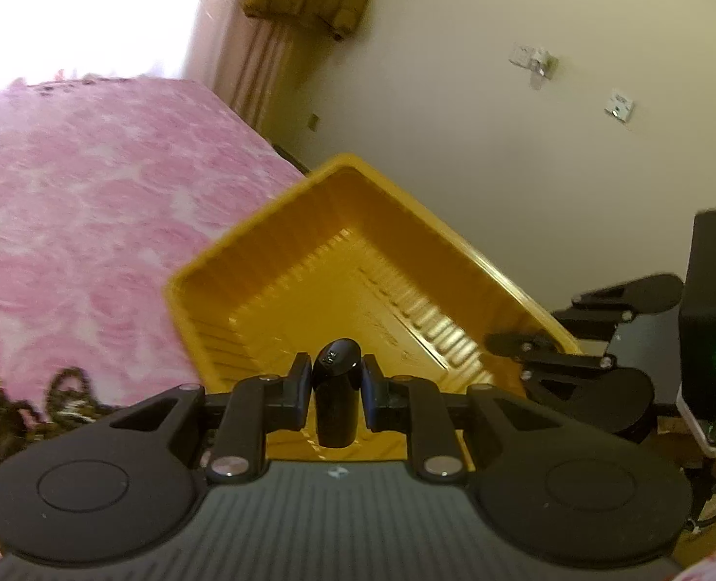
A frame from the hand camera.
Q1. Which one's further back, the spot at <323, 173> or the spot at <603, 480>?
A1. The spot at <323, 173>.

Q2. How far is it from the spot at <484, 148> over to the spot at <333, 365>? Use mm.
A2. 1299 millimeters.

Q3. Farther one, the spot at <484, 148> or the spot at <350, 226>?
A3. The spot at <484, 148>.

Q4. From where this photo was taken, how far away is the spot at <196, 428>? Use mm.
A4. 80 millimeters.

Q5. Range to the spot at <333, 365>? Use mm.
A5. 132 millimeters.

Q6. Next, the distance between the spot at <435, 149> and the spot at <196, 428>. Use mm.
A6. 1468 millimeters.

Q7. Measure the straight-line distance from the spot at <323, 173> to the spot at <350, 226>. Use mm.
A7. 60 millimeters.

